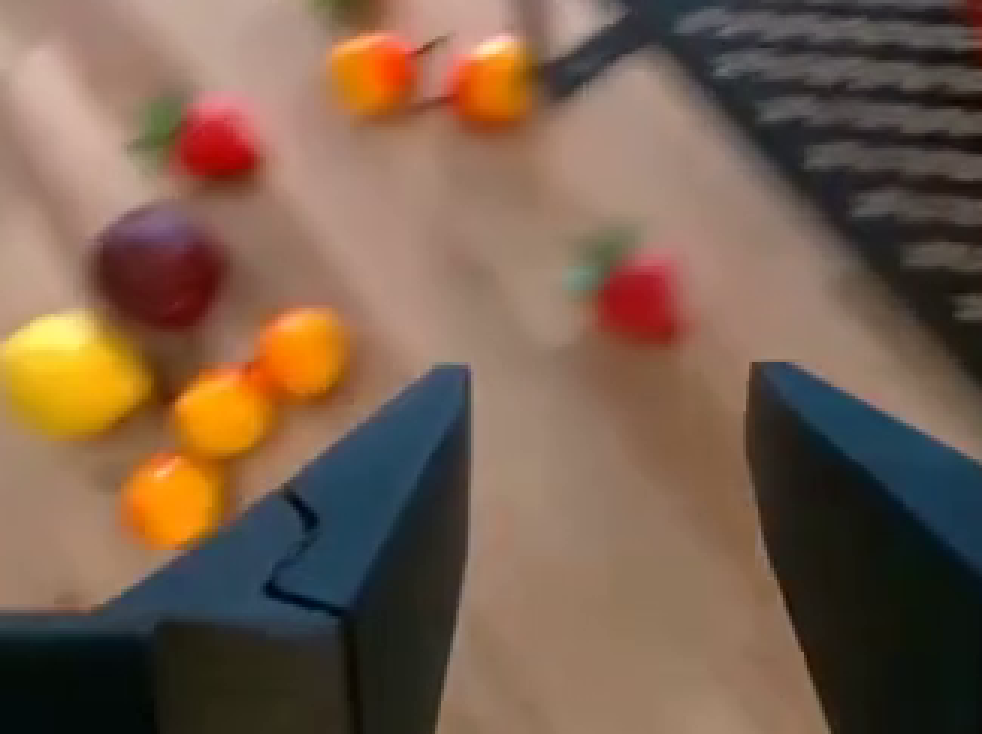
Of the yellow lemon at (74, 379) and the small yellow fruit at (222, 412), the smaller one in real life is the small yellow fruit.
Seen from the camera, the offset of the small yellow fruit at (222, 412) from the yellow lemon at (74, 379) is 52 millimetres to the right, 11 millimetres down and 1 millimetre forward.
